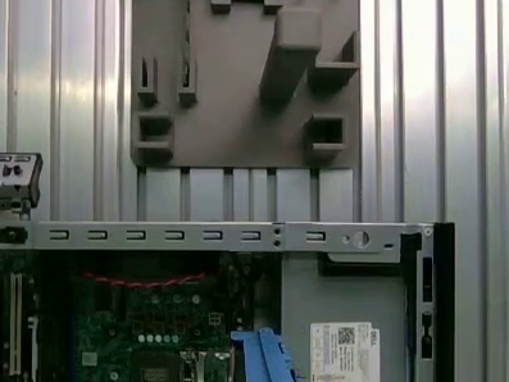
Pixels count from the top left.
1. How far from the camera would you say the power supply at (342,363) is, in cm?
30.3 cm
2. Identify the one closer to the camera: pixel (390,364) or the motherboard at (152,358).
Pixel (390,364)
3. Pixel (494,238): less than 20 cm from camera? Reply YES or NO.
NO
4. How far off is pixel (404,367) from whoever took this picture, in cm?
30.4 cm
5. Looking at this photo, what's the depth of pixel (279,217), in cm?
46.5 cm
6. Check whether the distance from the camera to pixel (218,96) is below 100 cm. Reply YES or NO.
YES
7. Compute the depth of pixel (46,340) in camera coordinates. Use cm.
37.3 cm
